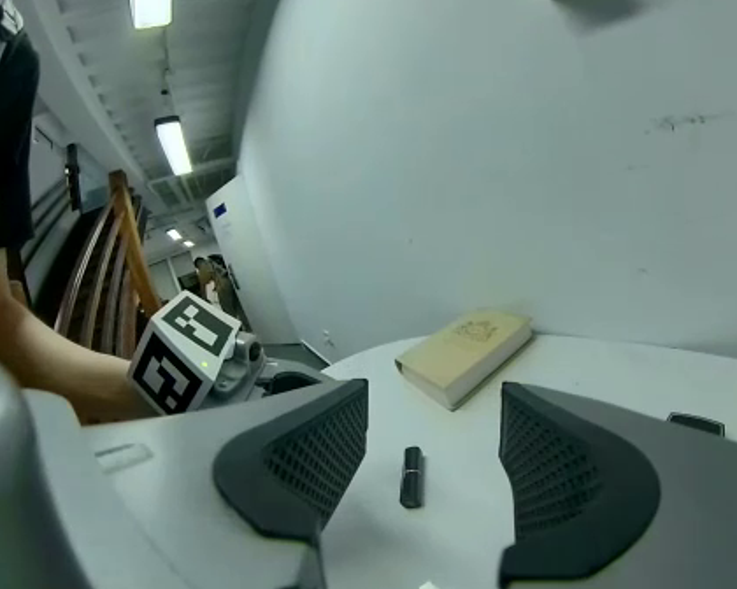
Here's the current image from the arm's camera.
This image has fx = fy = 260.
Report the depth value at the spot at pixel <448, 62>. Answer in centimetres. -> ~35.7 centimetres
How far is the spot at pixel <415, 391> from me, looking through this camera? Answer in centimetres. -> ~45.7 centimetres
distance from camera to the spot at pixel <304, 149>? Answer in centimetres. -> ~104.2 centimetres
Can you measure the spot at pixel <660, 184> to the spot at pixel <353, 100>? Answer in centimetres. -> ~73.7 centimetres
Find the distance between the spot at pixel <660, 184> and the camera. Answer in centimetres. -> ~18.3 centimetres
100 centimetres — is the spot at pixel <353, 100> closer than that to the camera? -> Yes
